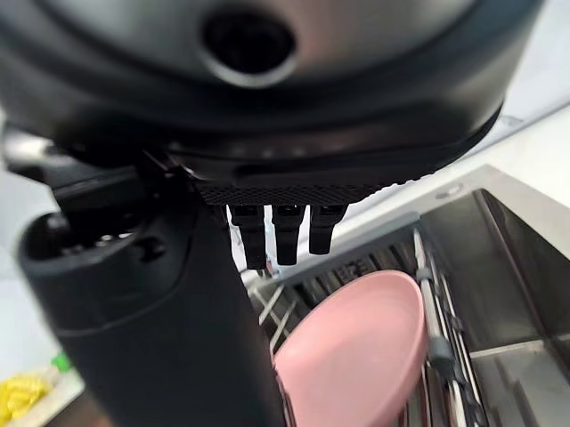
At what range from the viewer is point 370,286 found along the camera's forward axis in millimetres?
291

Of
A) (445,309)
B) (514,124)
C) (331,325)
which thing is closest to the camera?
(445,309)

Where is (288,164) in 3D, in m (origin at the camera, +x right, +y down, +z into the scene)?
(0.001, -0.014, 0.062)

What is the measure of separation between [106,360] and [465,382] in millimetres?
171

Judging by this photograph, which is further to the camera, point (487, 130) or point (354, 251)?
point (354, 251)

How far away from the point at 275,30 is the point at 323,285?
1.339ft

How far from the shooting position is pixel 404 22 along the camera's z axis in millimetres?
41

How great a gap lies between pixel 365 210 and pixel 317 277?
181 millimetres

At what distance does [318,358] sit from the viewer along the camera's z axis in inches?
11.84

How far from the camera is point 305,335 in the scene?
0.339 meters

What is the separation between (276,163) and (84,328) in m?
0.050

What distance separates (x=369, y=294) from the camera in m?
0.292

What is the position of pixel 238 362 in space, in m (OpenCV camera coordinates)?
(-0.012, 0.036, 0.070)

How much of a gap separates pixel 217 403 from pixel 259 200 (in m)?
0.057

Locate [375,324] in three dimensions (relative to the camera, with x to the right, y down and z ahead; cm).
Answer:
(8.8, 9.7, 26.2)

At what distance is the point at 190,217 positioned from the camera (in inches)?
2.42

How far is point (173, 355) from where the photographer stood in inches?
2.31

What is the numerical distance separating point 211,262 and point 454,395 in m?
0.152

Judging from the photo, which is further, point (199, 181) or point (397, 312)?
point (397, 312)

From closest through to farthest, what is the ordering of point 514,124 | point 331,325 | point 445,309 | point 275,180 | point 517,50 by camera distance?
point 517,50 → point 275,180 → point 445,309 → point 331,325 → point 514,124

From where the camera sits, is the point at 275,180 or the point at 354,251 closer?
the point at 275,180

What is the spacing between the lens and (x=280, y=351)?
34.1 cm

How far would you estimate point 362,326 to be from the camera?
0.922 feet
